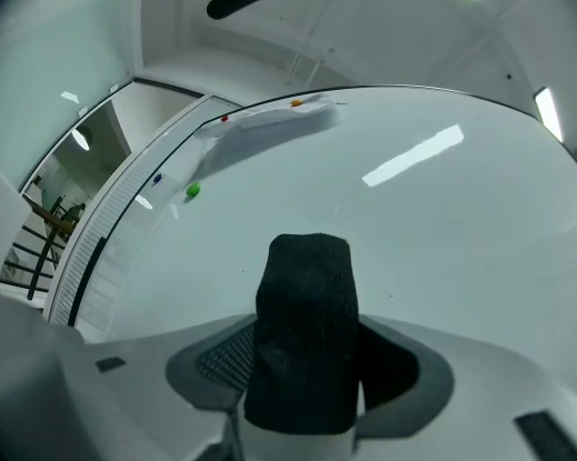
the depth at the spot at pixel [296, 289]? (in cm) 9.8
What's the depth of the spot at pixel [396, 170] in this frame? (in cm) 14.3
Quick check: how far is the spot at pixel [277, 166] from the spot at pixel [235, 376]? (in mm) 209
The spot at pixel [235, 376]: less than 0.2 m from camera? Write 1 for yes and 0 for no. 1
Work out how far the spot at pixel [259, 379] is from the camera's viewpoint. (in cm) 8.3
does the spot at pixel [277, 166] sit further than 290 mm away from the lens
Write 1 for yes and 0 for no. 0
